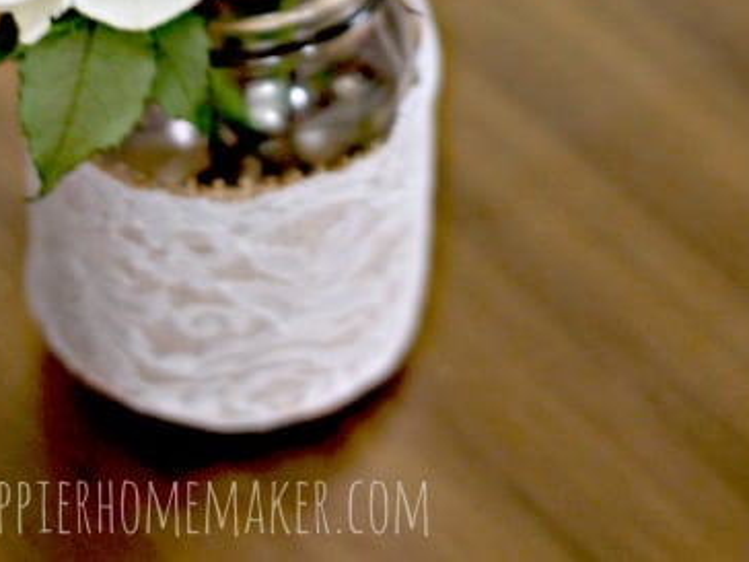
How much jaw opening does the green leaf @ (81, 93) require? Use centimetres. 2.4 centimetres
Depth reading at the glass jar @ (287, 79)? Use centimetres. 48.1 centimetres
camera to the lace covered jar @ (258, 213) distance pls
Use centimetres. 48.3 centimetres
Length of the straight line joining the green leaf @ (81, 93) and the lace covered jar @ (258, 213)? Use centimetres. 6.2 centimetres
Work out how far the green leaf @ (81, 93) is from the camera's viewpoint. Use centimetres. 43.7 centimetres
